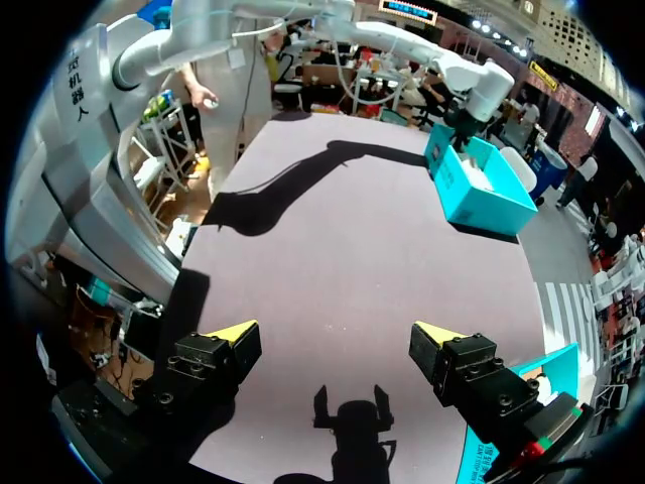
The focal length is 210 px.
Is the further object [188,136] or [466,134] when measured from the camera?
[188,136]

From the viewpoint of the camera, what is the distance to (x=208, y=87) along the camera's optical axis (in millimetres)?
598

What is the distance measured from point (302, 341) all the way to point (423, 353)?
291mm

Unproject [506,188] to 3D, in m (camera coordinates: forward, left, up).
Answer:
(0.568, -0.617, 0.218)

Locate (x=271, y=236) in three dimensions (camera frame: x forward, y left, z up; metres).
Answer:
(0.455, 0.144, 0.026)

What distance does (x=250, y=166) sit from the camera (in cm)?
58.5

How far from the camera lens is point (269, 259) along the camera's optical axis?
424 millimetres

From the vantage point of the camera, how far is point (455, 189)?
496mm

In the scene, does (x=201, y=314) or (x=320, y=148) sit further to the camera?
(x=320, y=148)

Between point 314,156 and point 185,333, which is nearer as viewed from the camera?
point 185,333

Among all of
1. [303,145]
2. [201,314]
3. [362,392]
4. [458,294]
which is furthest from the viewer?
[303,145]

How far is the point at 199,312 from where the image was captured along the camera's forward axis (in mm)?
343

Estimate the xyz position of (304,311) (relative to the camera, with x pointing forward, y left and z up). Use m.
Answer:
(0.374, 0.058, -0.115)

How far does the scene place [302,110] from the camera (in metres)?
2.272

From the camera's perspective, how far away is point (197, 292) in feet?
1.191

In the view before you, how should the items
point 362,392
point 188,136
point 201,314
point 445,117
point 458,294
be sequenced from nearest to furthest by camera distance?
point 362,392, point 201,314, point 458,294, point 445,117, point 188,136

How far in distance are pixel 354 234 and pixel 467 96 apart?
1.814 feet

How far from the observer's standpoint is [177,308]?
338 millimetres

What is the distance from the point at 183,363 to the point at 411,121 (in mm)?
3139

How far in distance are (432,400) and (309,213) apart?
1.604 feet

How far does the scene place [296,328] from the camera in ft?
1.166

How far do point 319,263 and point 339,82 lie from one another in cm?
260.4

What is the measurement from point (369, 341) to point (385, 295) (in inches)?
3.82
